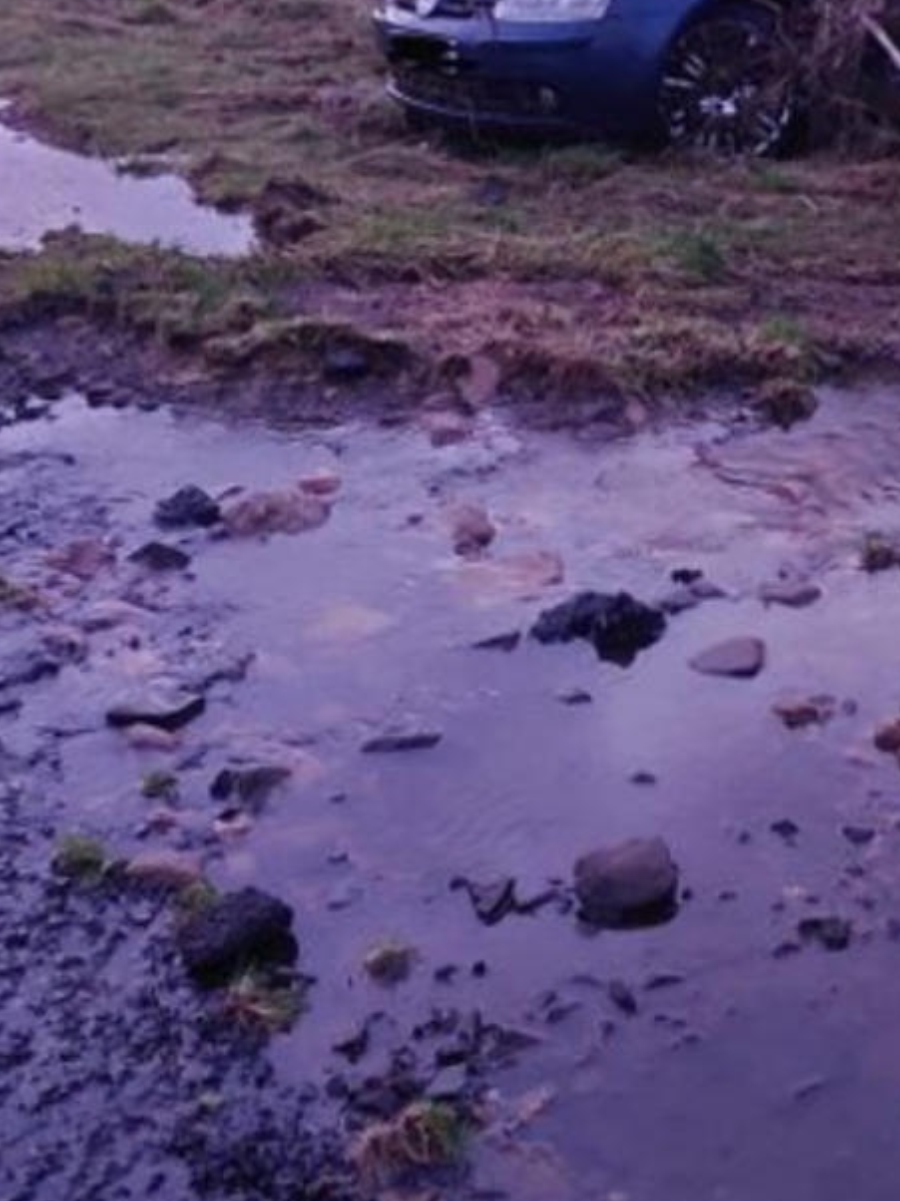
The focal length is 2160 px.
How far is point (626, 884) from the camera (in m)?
4.047
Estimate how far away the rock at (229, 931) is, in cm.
388.9
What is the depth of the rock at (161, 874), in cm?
413.3
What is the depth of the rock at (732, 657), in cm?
500.0
